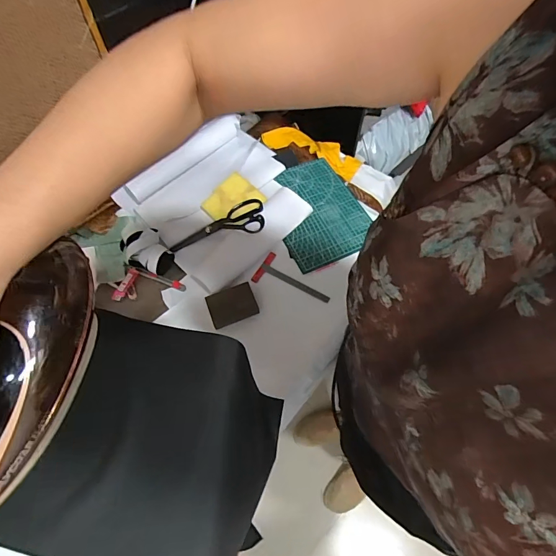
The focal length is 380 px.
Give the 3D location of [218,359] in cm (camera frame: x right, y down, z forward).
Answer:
(-6.0, 8.3, 38.2)

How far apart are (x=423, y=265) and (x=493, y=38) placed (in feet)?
0.37

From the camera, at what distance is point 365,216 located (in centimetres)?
89.9

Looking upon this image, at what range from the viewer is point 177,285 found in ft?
2.67

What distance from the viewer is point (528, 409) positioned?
0.617 ft

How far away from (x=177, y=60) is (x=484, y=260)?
238mm

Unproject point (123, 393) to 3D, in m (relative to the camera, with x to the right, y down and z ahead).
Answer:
(-0.151, 0.112, 0.368)

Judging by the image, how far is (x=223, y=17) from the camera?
0.26 m

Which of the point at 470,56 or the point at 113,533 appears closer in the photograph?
the point at 470,56

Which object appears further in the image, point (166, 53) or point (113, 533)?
point (113, 533)

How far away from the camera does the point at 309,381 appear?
709 mm

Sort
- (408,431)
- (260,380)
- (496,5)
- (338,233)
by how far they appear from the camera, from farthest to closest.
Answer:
1. (338,233)
2. (260,380)
3. (408,431)
4. (496,5)

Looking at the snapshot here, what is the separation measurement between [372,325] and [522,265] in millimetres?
117

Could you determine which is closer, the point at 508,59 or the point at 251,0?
the point at 508,59

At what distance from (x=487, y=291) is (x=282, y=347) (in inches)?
22.86

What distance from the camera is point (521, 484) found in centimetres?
20.9

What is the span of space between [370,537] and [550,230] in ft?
4.34

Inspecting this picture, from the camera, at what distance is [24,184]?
0.24 meters

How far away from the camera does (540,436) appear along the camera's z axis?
191 millimetres

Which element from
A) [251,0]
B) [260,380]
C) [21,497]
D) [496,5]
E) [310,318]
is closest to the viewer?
[496,5]

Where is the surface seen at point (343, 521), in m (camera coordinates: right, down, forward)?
(0.207, 0.770, 1.191)

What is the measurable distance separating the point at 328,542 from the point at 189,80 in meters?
1.35

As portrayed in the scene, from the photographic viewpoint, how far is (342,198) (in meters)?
0.93
